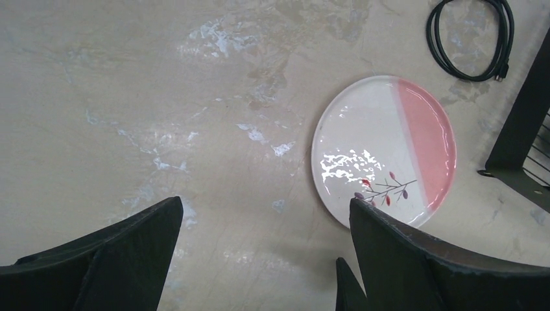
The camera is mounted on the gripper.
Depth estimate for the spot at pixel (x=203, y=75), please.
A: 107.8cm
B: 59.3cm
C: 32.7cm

C

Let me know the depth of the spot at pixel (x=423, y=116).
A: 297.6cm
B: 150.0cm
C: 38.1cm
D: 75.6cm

C

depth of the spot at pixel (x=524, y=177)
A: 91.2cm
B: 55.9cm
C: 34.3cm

C

